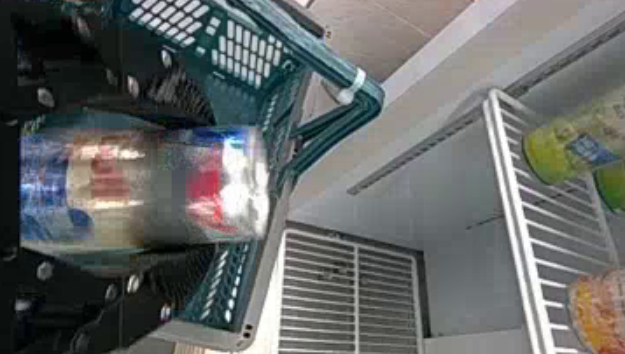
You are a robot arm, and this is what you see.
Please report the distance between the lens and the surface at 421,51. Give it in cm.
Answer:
The camera is 39.6 centimetres from the surface at 421,51.
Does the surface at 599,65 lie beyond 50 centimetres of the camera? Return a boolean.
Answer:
false
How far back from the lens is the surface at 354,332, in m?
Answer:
0.723 metres.
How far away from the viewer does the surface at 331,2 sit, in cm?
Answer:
It's about 113.2 centimetres away.
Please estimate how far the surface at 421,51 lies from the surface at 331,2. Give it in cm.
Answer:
83.3 centimetres
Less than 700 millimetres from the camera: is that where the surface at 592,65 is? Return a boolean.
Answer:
true
